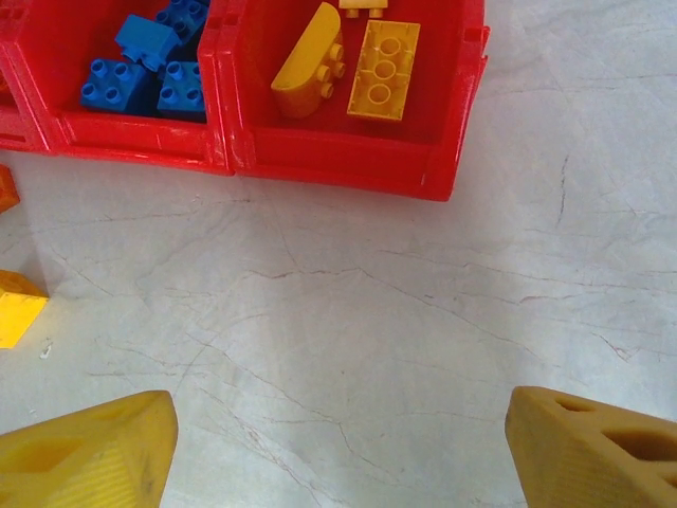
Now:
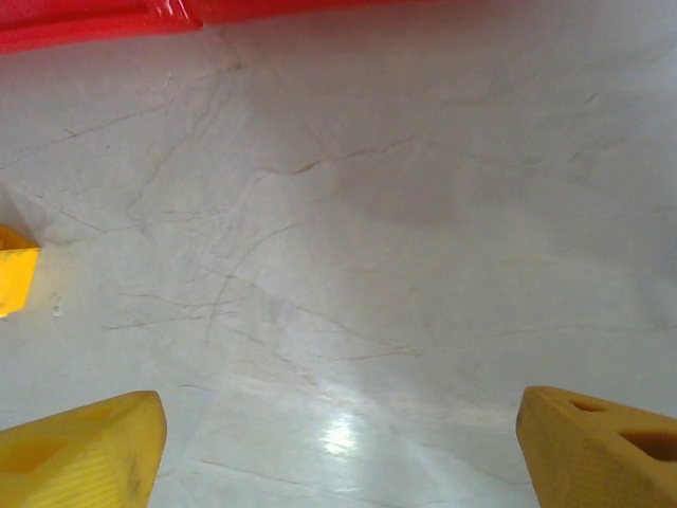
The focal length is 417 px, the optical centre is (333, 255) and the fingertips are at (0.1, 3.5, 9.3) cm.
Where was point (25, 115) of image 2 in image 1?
[75, 199]
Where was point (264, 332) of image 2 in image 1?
[224, 393]
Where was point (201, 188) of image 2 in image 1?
[201, 276]
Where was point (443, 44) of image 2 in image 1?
[383, 216]
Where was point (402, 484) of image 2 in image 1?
out of view
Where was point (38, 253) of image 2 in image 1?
[46, 302]
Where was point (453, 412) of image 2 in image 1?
[359, 472]
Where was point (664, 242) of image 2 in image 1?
[505, 361]
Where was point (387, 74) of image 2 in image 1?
[346, 226]
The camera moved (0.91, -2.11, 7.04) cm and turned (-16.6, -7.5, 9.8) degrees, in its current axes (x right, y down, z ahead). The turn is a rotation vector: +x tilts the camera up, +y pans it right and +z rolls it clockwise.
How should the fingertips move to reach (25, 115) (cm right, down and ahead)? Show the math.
In image 1: (75, 199)
Lens distortion: small
Corrected for the turn = (75, 199) rotated by (16.6, 7.5, -9.8) degrees = (115, 119)
Disparity in x = 115 - 25 = 90 px
Pixels from centre = 115 - 333 = -218 px
Depth = (focal length * move right - pixels from centre * move ahead) / disparity = (417 * 0.91 - (-218) * 7.04) / 90 = (379.47 - (-1534.72)) / 90 = 1914.19 / 90 = 21.3 cm
Right of the camera: about -15.9 cm
Down from the camera: about -7.2 cm
Offset = (right, down, depth) - fingertips = (-15.9, -7.2, 21.3) - (0.1, 3.5, 9.3) = (-16.0, -10.7, 12.0) cm
Is that point where the fingertips would close? no
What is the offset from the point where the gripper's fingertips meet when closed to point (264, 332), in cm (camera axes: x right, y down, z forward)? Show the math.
In image 1: (224, 393)
Lens distortion: small
Corrected for the turn = (224, 393) rotated by (16.6, 7.5, -9.8) degrees = (298, 277)
Disparity in y = 277 - 332 = -55 px
Pixels from centre = 277 - 255 = 22 px
Depth = (focal length * move down - pixels from centre * move ahead) / disparity = (417 * (-2.11) - 22 * 7.04) / (-55) = (-879.87 - 154.88) / (-55) = -1034.75 / (-55) = 18.8 cm
Right of the camera = (x - centre x) * depth / focal length = (264 - 333) * 18.8 / 417 = -3.1 cm
Down from the camera = (y - centre y) * depth / focal length = (332 - 255) * 18.8 / 417 = 3.5 cm
Offset = (right, down, depth) - fingertips = (-3.1, 3.5, 18.8) - (0.1, 3.5, 9.3) = (-3.2, 0.0, 9.5) cm
Is that point where the fingertips would close? no
